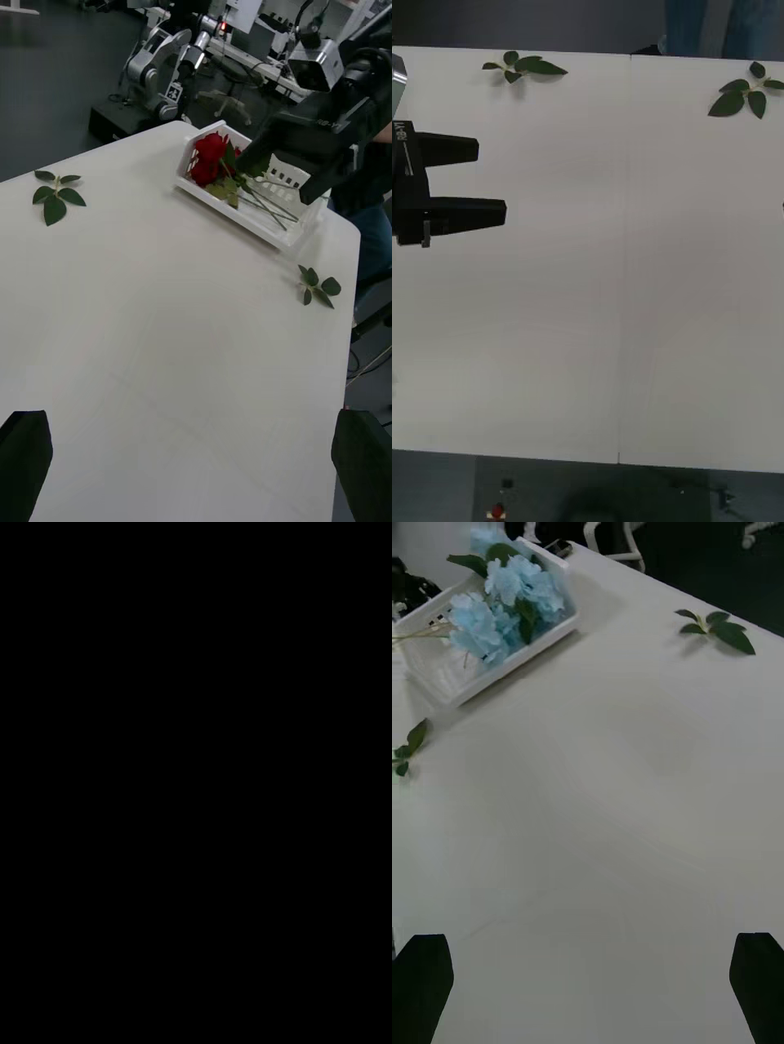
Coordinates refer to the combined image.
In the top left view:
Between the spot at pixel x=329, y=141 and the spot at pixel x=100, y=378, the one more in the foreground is the spot at pixel x=329, y=141.
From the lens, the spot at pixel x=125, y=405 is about 405 mm away.
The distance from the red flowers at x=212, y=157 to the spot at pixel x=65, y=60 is 3292 mm.
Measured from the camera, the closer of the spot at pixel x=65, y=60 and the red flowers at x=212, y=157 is the red flowers at x=212, y=157.
